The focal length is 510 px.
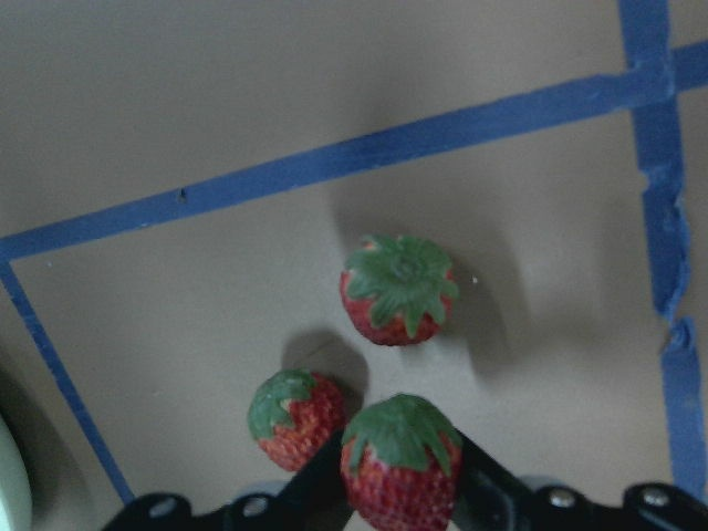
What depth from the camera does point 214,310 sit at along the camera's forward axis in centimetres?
19.0

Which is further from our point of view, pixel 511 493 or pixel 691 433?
pixel 691 433

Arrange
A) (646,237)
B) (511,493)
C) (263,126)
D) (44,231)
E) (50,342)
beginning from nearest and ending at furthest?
(511,493)
(646,237)
(263,126)
(44,231)
(50,342)

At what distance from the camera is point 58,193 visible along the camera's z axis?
0.631 feet

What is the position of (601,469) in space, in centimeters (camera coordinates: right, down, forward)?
(7.9, 6.5, 16.5)

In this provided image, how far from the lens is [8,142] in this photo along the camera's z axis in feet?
0.627

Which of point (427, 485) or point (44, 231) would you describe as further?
point (44, 231)

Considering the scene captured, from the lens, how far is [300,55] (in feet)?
0.474

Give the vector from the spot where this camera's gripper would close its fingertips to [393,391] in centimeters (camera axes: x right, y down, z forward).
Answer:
(0.1, -1.5, 1.9)

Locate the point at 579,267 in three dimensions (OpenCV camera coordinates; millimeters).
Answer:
(62, 0, 143)

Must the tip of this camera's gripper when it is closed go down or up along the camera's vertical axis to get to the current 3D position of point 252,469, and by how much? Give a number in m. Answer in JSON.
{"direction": "down", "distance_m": 0.027}

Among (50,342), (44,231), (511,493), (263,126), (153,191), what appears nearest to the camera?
(511,493)

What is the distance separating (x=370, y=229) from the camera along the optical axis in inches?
6.23

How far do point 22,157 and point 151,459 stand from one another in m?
0.140

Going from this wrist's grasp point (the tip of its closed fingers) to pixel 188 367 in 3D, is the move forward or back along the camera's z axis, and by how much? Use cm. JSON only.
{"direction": "forward", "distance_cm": 4.5}

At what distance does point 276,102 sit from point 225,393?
0.116 metres

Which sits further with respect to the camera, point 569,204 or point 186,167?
point 186,167

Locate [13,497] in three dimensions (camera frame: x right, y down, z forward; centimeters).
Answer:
(-15.7, 10.6, 23.4)

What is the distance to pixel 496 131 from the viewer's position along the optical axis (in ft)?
0.446

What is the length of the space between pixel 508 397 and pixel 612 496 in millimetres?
48

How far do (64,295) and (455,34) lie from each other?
182 millimetres

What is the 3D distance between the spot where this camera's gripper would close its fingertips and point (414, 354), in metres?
0.031

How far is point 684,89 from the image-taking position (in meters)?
0.120

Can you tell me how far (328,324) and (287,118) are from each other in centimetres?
6.9

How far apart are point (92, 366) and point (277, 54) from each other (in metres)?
0.159

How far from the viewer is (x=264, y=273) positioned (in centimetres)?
17.7

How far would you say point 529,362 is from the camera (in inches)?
6.24
